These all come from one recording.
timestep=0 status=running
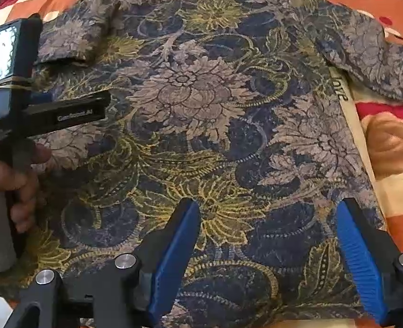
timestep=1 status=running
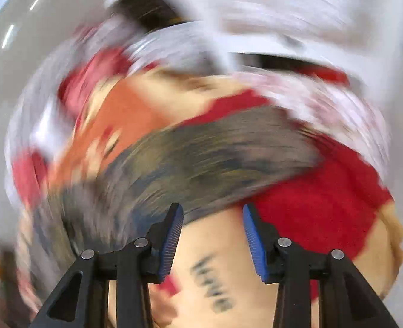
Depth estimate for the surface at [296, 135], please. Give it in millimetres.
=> Its depth is about 179 mm.
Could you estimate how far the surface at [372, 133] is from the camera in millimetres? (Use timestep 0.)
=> 334 mm from the camera.
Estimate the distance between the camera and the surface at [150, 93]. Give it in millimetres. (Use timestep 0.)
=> 340 mm, roughly.
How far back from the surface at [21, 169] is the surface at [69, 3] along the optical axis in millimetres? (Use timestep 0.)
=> 261 mm farther.
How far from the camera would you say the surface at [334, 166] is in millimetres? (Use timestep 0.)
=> I'd estimate 260 mm.
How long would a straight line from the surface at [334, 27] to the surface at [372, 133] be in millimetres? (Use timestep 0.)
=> Around 207 mm.
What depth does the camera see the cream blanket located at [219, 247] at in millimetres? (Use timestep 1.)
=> Approximately 144 mm.
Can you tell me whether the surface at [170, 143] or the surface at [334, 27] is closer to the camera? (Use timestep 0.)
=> The surface at [170, 143] is closer to the camera.
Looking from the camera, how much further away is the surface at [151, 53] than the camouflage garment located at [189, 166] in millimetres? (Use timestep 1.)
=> It's 340 mm deeper.
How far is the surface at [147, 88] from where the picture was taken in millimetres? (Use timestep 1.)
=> Its depth is about 345 mm.
